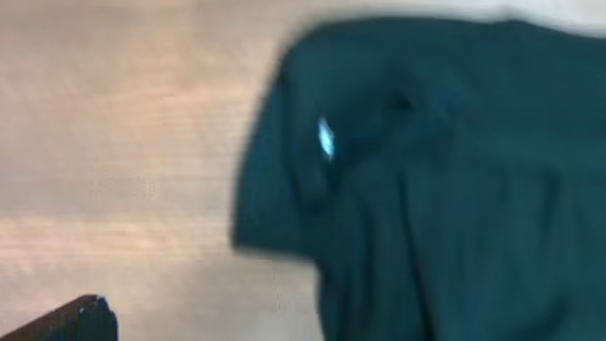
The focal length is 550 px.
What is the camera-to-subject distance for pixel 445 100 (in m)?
0.467

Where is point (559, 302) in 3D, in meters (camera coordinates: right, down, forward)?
(0.216, 0.113, 0.447)

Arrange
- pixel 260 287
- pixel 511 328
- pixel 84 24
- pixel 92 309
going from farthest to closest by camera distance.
pixel 84 24 > pixel 260 287 > pixel 511 328 > pixel 92 309

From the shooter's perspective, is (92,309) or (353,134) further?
(353,134)

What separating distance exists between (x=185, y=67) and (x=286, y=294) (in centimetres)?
22.4

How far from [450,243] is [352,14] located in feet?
0.745

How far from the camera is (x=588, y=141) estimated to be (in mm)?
456

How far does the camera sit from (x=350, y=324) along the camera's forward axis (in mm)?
463

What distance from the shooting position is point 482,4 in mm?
491

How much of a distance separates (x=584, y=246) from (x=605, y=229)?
0.024 m

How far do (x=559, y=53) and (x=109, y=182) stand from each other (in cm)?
42.1

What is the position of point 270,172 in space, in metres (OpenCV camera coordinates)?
(-0.026, 0.001, 0.479)

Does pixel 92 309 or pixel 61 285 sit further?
pixel 61 285

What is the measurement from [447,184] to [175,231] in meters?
0.240

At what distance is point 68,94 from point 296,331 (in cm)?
29.7

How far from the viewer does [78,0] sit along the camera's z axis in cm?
54.3

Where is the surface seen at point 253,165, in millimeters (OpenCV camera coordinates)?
(-41, -5, 492)

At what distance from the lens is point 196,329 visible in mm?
494

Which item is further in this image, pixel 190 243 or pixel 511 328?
pixel 190 243

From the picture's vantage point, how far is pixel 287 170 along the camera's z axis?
474mm

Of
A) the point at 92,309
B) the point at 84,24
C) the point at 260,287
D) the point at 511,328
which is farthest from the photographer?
the point at 84,24

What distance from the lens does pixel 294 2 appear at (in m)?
0.515

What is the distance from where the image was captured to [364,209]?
467mm
